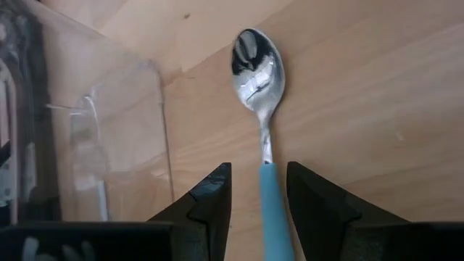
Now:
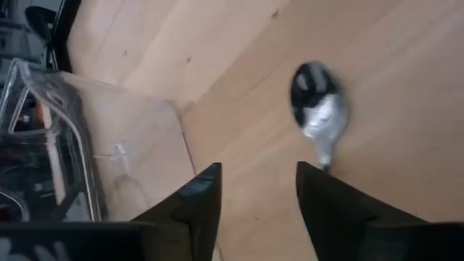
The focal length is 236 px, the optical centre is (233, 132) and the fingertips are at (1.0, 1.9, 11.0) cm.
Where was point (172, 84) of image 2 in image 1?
[161, 42]
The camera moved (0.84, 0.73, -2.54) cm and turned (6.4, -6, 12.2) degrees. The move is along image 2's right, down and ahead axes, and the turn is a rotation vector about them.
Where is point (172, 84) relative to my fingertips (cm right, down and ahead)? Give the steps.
Match in image 1: (161, 42)
Lens distortion: small
Without the rotation = (161, 42) rotated by (-6.4, 6, -12.2) degrees = (175, 86)
Shift in x = 175 - 172 = 3 px, too small to triangulate
Depth ≈ 21.4 cm
Right of the camera = (x - centre x) · depth / focal length = (172 - 233) · 21.4 / 236 = -5.5 cm
Down from the camera = (y - centre y) · depth / focal length = (84 - 132) · 21.4 / 236 = -4.4 cm
From the fingertips = (right, down, depth) - fingertips = (-5.5, -4.4, 21.4) - (1.0, 1.9, 11.0) = (-6.5, -6.3, 10.4) cm
Is that point where the fingertips would close? no
